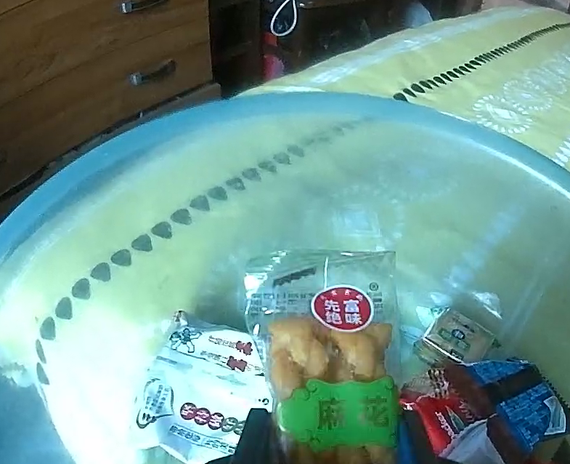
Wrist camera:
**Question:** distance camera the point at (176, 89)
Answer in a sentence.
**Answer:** I'd say 40.5 inches.

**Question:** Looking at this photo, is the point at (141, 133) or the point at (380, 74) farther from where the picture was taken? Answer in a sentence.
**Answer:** That's the point at (380, 74).

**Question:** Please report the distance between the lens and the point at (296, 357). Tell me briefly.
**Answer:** 4.2 inches, roughly.

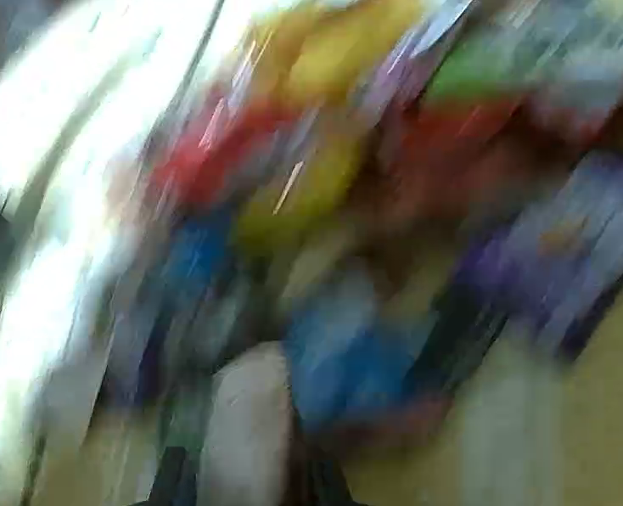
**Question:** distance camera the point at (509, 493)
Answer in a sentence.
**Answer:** I'd say 4.9 inches.

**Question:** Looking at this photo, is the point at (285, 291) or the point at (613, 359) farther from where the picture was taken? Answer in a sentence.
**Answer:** That's the point at (285, 291).

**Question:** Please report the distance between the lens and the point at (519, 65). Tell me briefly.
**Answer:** 6.7 inches, roughly.

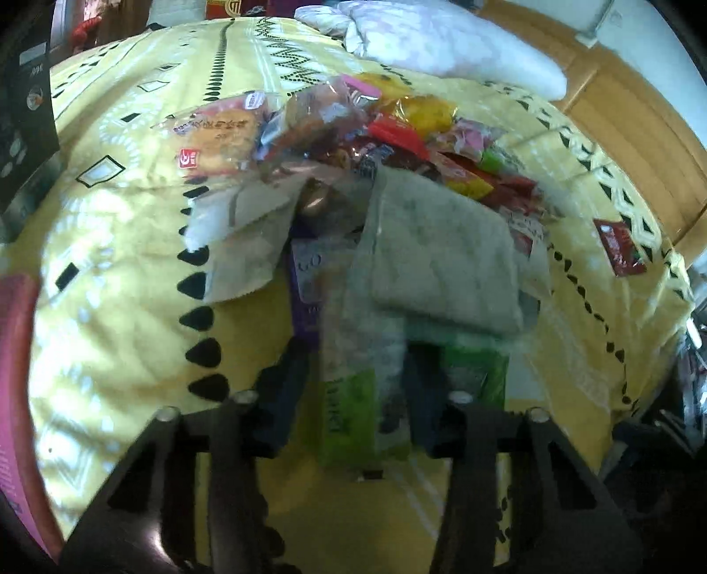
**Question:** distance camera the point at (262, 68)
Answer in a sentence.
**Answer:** I'd say 12.1 inches.

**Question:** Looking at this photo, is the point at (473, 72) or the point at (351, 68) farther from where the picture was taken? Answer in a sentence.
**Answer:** That's the point at (473, 72).

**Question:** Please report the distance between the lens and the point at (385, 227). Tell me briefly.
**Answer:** 4.1 inches, roughly.

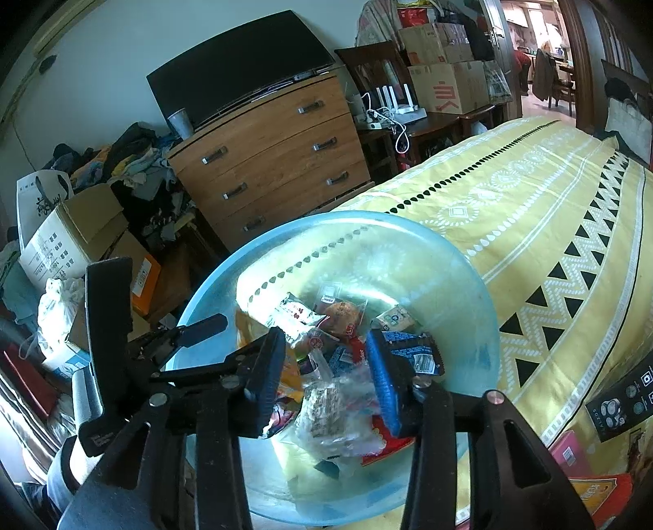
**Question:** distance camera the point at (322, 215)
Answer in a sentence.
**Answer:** I'd say 13.0 inches.

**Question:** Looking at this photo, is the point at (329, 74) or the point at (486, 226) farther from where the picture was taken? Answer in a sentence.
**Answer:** That's the point at (329, 74).

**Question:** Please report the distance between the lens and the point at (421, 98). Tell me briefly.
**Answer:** 45.4 inches, roughly.

